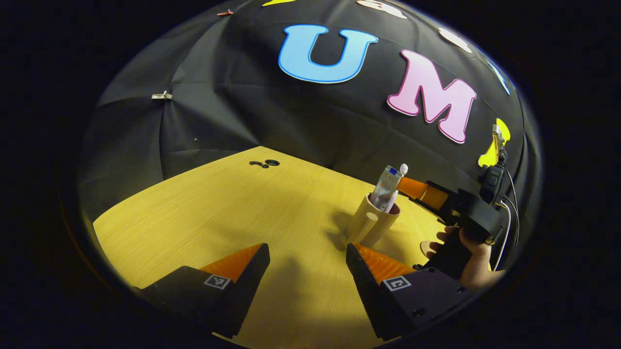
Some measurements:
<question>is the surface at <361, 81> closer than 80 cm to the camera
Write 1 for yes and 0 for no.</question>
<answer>1</answer>
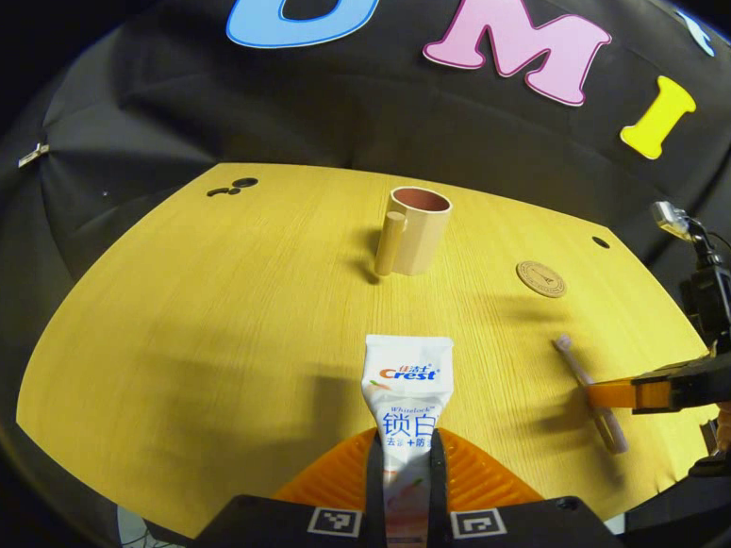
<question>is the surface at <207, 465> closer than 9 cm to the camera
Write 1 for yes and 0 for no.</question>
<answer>0</answer>
